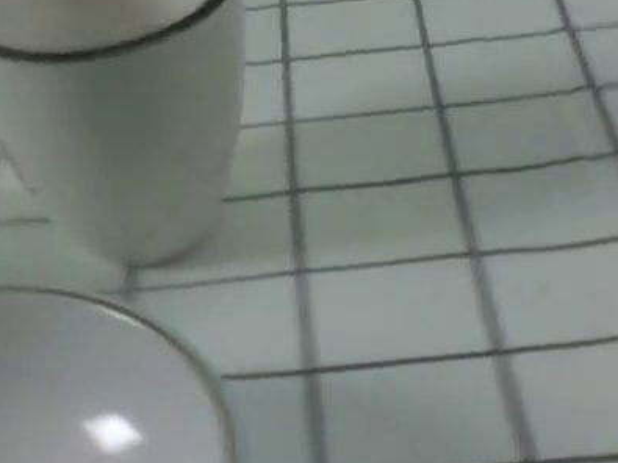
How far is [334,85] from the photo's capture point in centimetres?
47.1

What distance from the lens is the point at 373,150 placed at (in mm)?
439

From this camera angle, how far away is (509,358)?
358 millimetres

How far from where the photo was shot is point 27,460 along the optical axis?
34.2cm

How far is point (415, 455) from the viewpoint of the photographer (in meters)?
0.34

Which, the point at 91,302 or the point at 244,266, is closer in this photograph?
the point at 91,302

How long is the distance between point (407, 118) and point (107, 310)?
0.516ft

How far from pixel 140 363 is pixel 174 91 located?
0.244 feet

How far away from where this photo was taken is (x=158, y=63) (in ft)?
1.15

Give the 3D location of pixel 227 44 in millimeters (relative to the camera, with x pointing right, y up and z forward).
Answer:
(-21, 48, 367)

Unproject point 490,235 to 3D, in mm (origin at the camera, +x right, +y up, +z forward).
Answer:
(51, -1, 398)

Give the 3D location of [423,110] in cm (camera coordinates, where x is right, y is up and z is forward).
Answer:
(3.6, 3.9, 45.4)

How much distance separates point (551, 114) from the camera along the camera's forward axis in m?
0.44

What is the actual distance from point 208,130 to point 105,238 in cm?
4.5

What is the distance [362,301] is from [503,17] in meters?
0.15

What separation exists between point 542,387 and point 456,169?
0.316 feet

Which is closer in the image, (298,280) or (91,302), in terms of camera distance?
(91,302)

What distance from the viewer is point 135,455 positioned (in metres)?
0.33

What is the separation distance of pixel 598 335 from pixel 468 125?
4.10 inches

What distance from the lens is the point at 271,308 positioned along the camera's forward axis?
38.3 centimetres
